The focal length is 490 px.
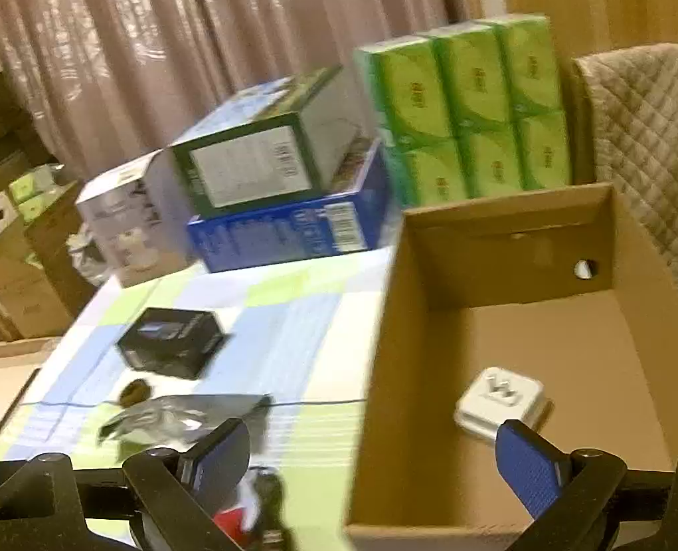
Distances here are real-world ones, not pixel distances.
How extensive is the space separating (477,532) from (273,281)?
1.753ft

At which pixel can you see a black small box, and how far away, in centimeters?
(172, 343), 56.8 centimeters

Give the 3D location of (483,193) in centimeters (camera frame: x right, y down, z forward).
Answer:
(19.3, -11.3, 64.7)

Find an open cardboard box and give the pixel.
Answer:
(507,521)

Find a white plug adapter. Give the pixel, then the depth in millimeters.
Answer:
(500, 402), 377 millimeters

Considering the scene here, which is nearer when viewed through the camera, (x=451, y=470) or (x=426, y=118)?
(x=451, y=470)

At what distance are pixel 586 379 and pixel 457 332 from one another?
0.475 feet

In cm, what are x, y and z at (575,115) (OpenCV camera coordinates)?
(34.3, -24.1, 65.2)

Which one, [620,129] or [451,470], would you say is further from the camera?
[620,129]

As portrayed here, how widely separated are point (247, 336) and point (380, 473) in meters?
0.35

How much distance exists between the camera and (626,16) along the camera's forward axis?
0.58 metres

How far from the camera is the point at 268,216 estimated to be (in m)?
0.69

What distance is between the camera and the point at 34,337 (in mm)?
1396

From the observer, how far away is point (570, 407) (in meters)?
0.38

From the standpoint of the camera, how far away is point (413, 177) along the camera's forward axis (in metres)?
0.62

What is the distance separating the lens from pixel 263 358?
0.57 meters

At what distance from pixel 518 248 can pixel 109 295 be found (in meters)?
0.69

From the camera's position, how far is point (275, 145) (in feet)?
2.06

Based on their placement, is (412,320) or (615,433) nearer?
(615,433)

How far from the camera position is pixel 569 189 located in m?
0.43
